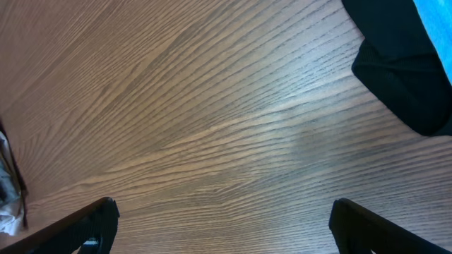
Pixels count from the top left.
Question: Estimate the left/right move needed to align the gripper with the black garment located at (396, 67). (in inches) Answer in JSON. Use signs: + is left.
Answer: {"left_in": -5.3}

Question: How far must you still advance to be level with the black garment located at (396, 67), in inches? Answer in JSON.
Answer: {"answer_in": 4.3}

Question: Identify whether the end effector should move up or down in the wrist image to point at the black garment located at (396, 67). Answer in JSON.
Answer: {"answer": "up"}

